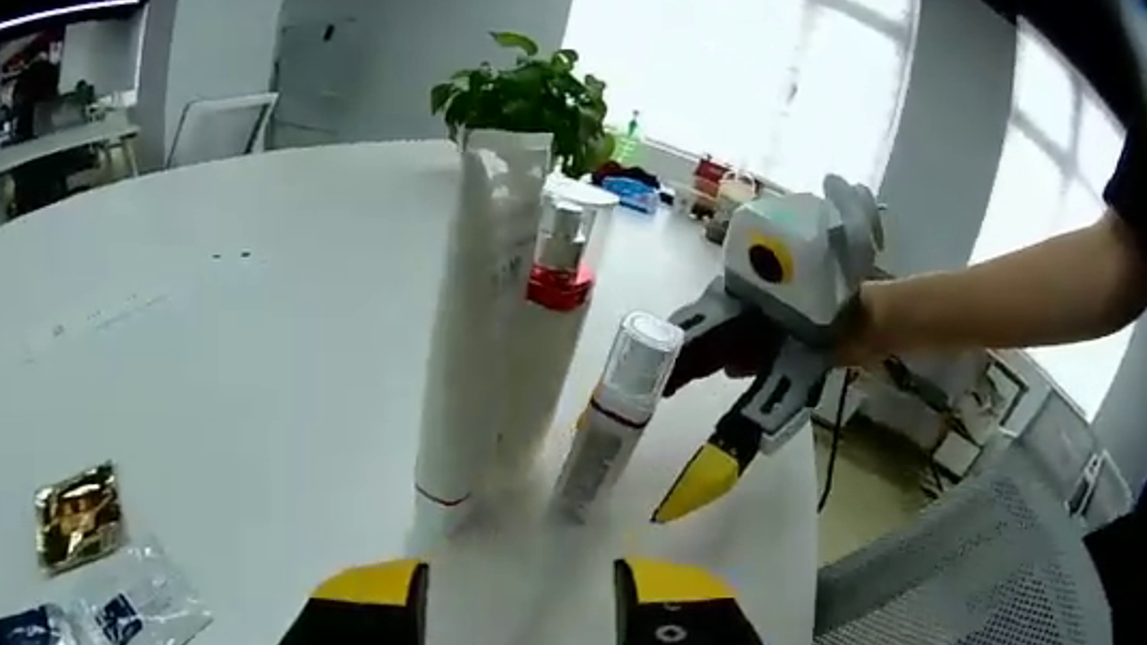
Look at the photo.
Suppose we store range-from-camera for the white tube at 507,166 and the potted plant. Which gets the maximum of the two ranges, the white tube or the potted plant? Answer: the potted plant
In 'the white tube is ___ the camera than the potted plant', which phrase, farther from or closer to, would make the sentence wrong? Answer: farther from
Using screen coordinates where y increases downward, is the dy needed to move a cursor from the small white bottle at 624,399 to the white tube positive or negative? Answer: negative
